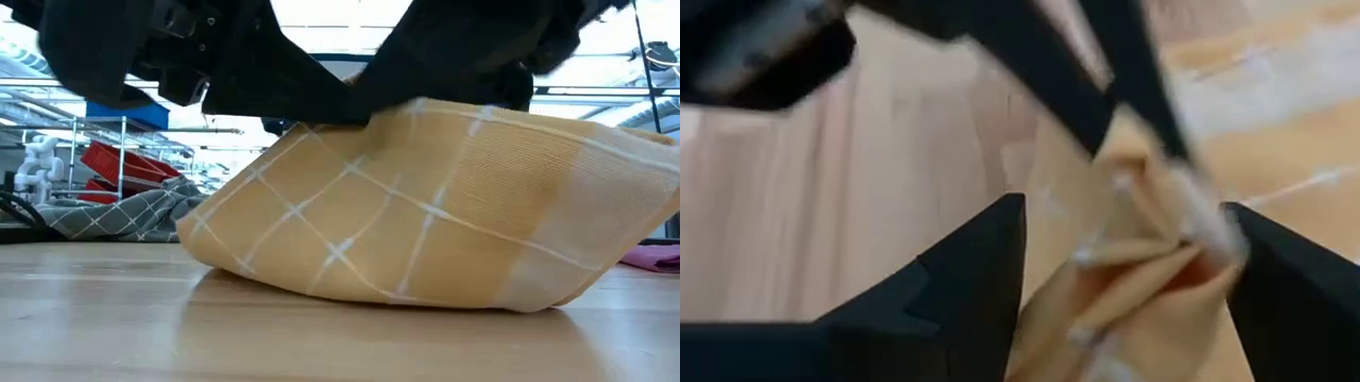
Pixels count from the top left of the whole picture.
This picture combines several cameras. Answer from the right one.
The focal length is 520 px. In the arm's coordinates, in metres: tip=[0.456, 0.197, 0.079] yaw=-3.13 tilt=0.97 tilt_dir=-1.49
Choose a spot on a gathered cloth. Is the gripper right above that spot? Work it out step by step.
Gathered cloth: pixel (1145, 241)
Going straight down, the gripper lands at: (1121, 216)
Offset right in the image ≈ 0.004 m
Offset up in the image ≈ -0.011 m
Image right, in the arm's axes = (cos(yaw), sin(yaw)) = (cos(-3.13), sin(-3.13)) = (-1.000, -0.012)
Image up, in the arm's axes = (-sin(yaw), cos(yaw)) = (0.012, -1.000)
Move = offset right × image right + offset up × image up = 0.004 × (-1.000, -0.012) + (-0.011) × (0.012, -1.000) = (-0.004, 0.011) m
Target = tip + move = (0.456, 0.197) + (-0.004, 0.011) = (0.452, 0.208) m
Length of the move = √((-0.004)² + 0.011²) = 0.012 m
Lined up (within 0.02 m)? 0.012 < 0.02, so yes
